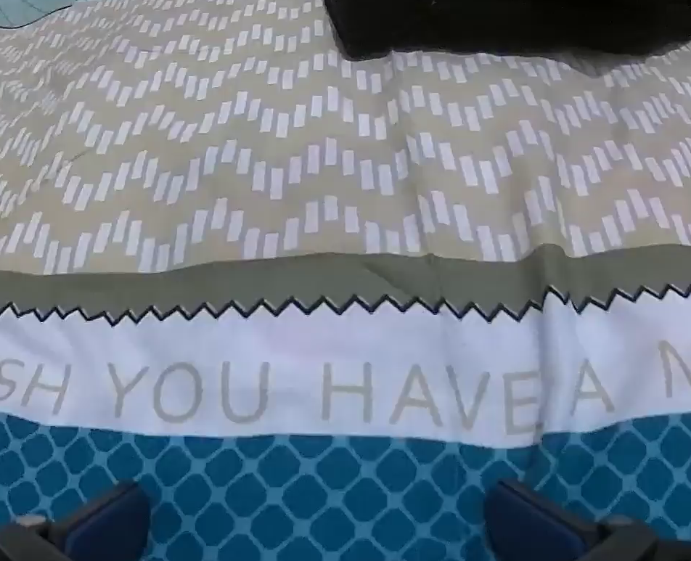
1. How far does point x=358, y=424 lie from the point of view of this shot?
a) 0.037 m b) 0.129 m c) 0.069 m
b
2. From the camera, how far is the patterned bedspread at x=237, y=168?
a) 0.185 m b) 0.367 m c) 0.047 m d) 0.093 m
a
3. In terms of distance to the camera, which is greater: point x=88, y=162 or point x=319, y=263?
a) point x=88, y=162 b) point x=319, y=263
a
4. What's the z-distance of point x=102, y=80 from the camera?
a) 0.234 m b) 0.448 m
a
